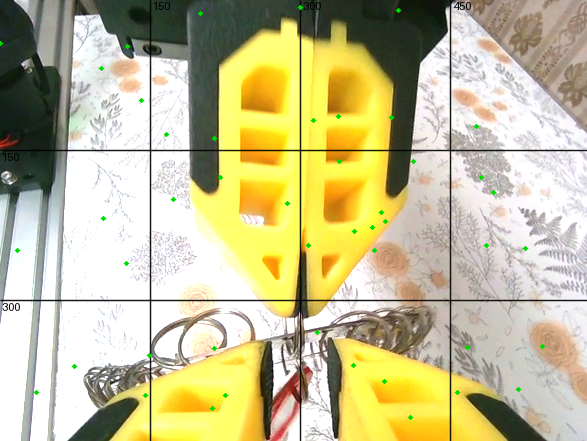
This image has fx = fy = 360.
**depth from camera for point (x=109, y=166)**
~39.7 cm

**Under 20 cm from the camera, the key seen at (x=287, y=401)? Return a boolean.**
false

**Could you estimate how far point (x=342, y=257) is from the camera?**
~8.6 cm

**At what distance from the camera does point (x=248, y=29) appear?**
~7.3 cm

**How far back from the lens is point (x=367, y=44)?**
~8.0 cm

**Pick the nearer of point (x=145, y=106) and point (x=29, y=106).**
point (x=29, y=106)

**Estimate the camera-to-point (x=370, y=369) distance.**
~7.2 cm

